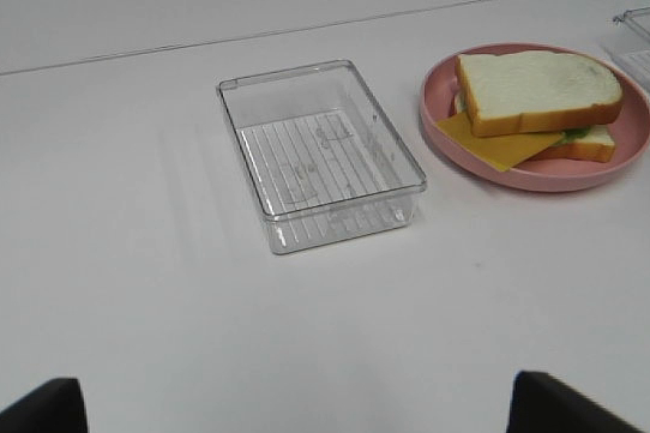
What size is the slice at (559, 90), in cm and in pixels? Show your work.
Real size ≈ 13.4 cm
Opposite edges: (466, 95), (620, 87)
Size in the image = sqrt((620 - 466)^2 + (95 - 87)^2) = 154 px
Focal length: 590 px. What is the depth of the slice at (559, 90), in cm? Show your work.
Distance from the camera = focal length * real size / size in the image = 590 * 13.4 / 154 = 51.3 cm
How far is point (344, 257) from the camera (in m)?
0.474
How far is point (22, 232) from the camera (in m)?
0.495
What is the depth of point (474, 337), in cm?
42.2
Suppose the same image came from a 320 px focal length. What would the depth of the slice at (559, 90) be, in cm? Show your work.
Distance from the camera = focal length * real size / size in the image = 320 * 13.4 / 154 = 27.8 cm
